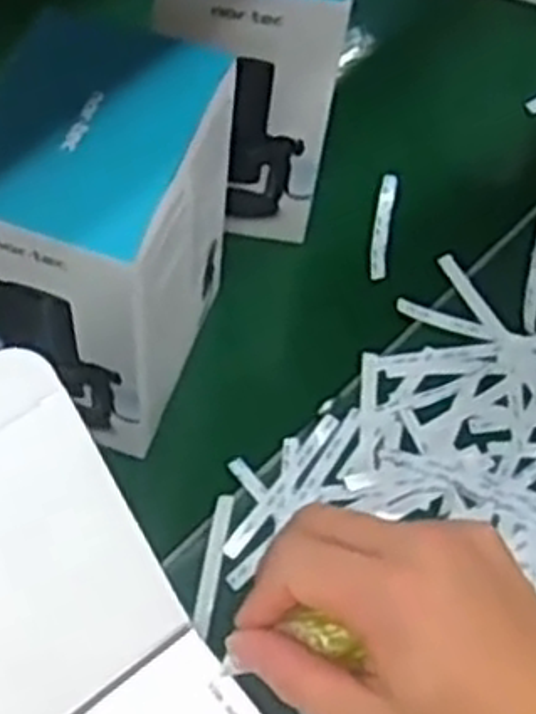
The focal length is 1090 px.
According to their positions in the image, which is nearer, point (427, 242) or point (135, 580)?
point (135, 580)

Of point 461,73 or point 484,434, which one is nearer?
point 484,434

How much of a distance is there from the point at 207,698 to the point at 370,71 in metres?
0.827

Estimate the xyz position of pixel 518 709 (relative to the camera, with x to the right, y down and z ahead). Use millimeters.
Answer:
(82, 117, 376)

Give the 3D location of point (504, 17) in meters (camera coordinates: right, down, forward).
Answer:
(0.219, -0.318, 1.049)

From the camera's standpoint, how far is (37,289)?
1.888ft

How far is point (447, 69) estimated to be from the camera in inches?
43.47

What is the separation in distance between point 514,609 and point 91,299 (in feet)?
0.898

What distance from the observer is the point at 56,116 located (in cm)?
56.3

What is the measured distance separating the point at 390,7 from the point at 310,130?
0.423 m

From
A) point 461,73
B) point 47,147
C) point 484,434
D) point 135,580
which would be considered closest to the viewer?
point 135,580

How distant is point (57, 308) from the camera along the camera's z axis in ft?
1.915

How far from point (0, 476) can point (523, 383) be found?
1.514ft

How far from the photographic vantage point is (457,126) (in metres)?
1.129

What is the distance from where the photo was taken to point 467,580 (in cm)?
39.1

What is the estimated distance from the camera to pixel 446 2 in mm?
1061

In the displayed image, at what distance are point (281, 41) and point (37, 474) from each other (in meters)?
0.360

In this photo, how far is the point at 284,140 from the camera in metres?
0.722

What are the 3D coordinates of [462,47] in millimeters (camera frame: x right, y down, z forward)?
(187, -300, 1084)

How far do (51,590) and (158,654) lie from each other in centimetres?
5.3

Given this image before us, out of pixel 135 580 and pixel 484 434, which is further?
pixel 484 434

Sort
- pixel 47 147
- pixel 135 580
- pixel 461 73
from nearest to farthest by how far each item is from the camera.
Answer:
pixel 135 580
pixel 47 147
pixel 461 73

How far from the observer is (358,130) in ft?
3.790
